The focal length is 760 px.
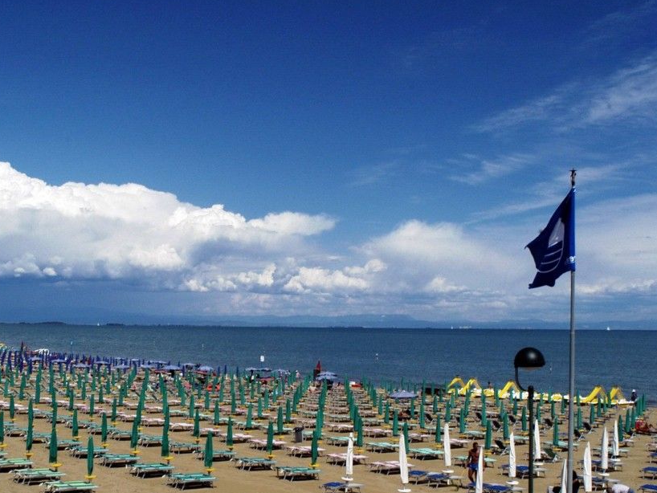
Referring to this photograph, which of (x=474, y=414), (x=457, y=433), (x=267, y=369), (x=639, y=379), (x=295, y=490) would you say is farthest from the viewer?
(x=639, y=379)

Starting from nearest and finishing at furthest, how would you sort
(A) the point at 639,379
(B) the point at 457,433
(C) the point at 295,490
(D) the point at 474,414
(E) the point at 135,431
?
(C) the point at 295,490, (E) the point at 135,431, (B) the point at 457,433, (D) the point at 474,414, (A) the point at 639,379

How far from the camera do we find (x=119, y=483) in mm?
19992

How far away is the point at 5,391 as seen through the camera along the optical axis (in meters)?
40.7

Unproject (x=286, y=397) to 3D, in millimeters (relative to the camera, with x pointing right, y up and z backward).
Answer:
(-2520, -8942, -45582)

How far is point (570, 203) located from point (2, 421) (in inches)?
783

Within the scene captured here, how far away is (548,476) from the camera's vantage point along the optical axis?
2331 cm

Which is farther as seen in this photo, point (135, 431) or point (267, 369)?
point (267, 369)

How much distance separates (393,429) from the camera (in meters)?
30.4

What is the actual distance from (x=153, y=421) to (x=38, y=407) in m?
7.79

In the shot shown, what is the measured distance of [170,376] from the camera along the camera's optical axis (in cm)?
5807

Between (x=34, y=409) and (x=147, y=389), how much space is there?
11736 millimetres

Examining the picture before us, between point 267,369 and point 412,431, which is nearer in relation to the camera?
point 412,431

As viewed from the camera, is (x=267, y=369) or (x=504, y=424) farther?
(x=267, y=369)

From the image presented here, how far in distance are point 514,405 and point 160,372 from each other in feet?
90.8

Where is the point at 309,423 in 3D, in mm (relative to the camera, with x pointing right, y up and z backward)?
(-860, -7935, -34480)

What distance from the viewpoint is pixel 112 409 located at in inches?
1322

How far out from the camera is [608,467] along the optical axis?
2525 centimetres

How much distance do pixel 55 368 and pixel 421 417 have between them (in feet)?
128

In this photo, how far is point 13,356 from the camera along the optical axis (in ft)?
222

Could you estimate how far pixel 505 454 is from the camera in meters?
27.2

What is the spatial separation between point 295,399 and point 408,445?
10.6 meters

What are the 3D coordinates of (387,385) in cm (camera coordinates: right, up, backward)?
(390, -920, -5124)
